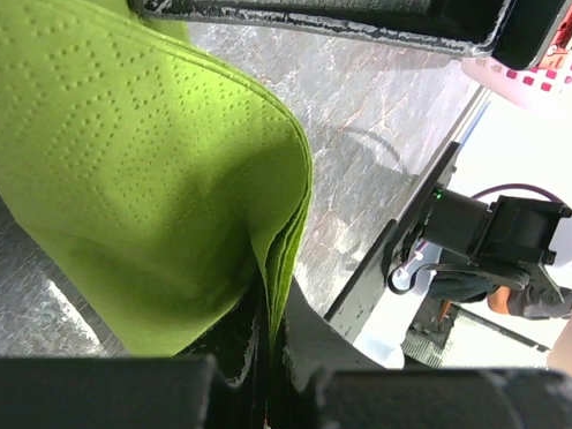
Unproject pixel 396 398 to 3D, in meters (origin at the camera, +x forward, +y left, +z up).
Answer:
(0.032, -0.008, -0.013)

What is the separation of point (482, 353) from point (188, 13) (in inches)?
195.33

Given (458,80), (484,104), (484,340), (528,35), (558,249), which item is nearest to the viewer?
(528,35)

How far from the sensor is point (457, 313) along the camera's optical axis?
4555 millimetres

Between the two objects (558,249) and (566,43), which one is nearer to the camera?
(566,43)

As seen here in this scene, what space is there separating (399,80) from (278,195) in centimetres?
21.1

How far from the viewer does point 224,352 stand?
0.260 ft

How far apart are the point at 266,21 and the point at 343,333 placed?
363 millimetres

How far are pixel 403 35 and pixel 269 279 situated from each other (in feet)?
0.21

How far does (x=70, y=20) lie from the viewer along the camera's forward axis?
63 millimetres

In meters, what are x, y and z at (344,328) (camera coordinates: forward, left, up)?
(0.418, -0.054, -0.105)

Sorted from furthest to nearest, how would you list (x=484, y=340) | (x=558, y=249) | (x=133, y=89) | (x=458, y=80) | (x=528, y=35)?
(x=484, y=340), (x=458, y=80), (x=558, y=249), (x=528, y=35), (x=133, y=89)

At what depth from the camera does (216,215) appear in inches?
4.02

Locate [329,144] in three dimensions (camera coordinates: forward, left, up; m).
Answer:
(0.228, -0.021, 0.035)

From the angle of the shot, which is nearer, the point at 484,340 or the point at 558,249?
the point at 558,249

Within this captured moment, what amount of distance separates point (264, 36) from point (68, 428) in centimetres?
13.7

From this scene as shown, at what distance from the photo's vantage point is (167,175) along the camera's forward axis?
0.09 m

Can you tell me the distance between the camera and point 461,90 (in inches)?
18.77

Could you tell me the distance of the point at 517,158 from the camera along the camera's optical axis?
743 millimetres

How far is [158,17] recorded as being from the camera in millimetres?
92

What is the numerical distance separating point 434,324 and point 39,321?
4.82 metres

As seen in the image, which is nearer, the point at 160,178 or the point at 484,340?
the point at 160,178

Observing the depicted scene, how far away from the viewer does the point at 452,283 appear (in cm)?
98.4
